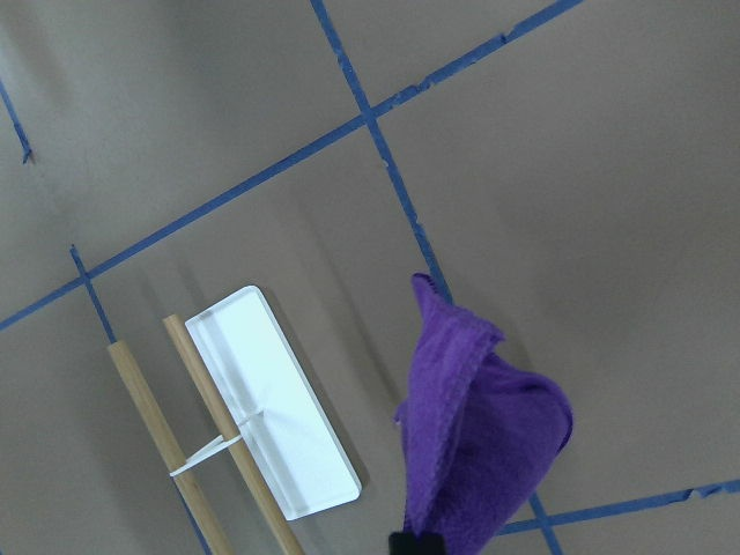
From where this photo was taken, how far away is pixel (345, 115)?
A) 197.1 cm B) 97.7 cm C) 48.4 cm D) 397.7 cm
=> C) 48.4 cm
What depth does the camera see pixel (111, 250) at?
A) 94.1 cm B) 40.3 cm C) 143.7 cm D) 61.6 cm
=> D) 61.6 cm
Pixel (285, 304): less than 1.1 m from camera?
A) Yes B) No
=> A) Yes
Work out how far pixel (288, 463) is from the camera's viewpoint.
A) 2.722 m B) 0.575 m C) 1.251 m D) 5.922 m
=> B) 0.575 m
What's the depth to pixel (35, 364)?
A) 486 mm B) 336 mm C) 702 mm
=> C) 702 mm
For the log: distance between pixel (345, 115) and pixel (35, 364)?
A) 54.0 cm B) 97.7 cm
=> A) 54.0 cm
